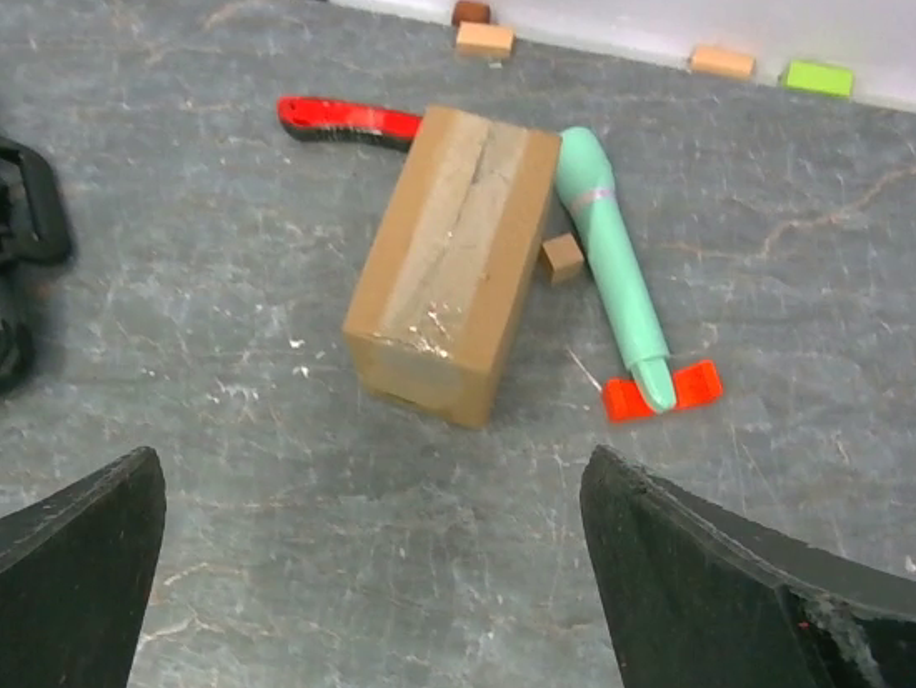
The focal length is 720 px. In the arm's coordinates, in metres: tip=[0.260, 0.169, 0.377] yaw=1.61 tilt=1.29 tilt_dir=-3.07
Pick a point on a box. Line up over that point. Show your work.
Box: pixel (448, 269)
Where the gripper would land: (439, 616)
Error right in the image ≈ 0.017 m
Error up in the image ≈ 0.191 m
Image right, in the arm's axes = (cos(yaw), sin(yaw)) = (cos(1.61), sin(1.61)) = (-0.039, 0.999)
Image up, in the arm's axes = (-sin(yaw), cos(yaw)) = (-0.999, -0.039)
Move = error right * image right + error up * image up = 0.017 * (-0.039, 0.999) + 0.191 * (-0.999, -0.039) = (-0.191, 0.010) m
Target = tip + move = (0.260, 0.169) + (-0.191, 0.010) = (0.069, 0.179) m
Length of the move = sqrt((-0.191)^2 + 0.010^2) = 0.191 m
Already lined up (within 0.02 m)? 0.191 >= 0.02, so no
